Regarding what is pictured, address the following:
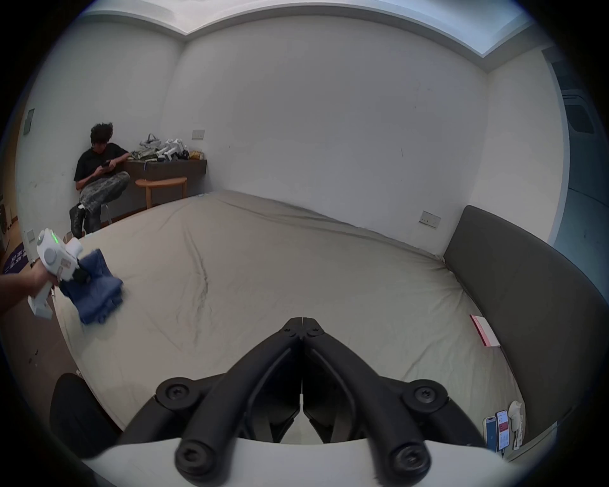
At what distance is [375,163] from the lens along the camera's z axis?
114.4cm

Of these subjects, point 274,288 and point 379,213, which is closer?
point 274,288

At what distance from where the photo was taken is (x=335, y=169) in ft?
4.05

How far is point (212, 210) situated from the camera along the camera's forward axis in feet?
3.30

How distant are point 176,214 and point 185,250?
41.0cm

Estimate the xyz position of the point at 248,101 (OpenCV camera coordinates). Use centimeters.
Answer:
(-47.4, -119.0, 115.6)

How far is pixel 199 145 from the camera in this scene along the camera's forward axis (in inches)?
55.28

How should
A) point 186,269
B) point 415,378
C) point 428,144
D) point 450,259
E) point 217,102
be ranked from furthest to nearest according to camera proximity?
point 217,102
point 450,259
point 428,144
point 186,269
point 415,378

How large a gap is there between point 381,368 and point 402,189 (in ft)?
3.92

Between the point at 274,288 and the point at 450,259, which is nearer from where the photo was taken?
the point at 274,288

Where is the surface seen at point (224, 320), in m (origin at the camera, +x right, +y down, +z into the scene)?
(-0.201, 0.193, 0.398)

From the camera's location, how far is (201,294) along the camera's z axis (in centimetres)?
44.7

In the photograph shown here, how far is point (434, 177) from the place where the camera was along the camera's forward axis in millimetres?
1052

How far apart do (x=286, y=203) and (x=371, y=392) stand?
142.7cm

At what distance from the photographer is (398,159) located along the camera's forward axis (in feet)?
3.57

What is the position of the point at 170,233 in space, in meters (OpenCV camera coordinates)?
(-0.607, -0.048, 0.665)

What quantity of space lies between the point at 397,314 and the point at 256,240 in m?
0.66

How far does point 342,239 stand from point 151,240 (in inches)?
38.90

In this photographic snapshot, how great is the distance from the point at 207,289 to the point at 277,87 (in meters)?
1.50

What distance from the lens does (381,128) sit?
1.04 m

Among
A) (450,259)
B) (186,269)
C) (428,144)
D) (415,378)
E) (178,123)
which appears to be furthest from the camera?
(178,123)

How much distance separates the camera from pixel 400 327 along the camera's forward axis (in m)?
0.50

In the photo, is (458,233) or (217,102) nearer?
(458,233)
